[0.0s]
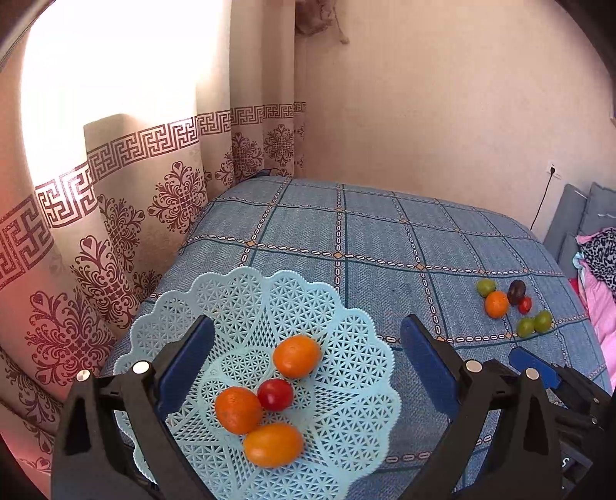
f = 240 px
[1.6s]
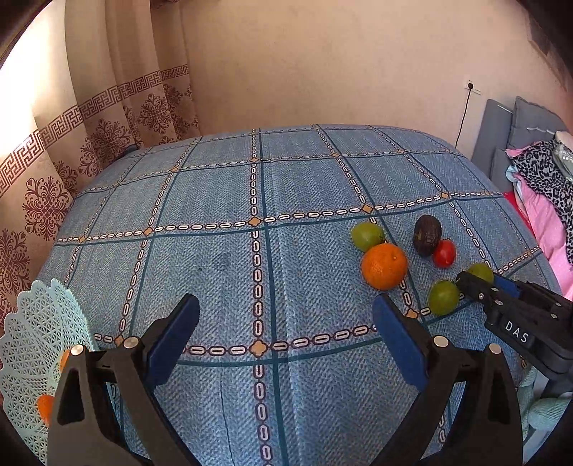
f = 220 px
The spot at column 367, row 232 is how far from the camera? about 0.187 meters
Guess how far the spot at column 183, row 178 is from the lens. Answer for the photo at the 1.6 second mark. about 0.287 meters
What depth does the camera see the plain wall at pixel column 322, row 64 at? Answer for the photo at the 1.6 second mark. about 0.769 meters
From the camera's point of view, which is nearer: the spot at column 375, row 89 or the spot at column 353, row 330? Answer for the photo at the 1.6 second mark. the spot at column 353, row 330
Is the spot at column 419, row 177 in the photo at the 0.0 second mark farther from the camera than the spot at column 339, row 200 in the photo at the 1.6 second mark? yes
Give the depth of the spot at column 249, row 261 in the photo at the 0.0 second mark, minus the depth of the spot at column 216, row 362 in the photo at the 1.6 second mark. 0.179 meters
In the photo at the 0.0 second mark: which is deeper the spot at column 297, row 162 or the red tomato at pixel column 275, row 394 the spot at column 297, row 162
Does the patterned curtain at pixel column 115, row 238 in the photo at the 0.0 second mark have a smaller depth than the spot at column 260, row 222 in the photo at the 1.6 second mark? no
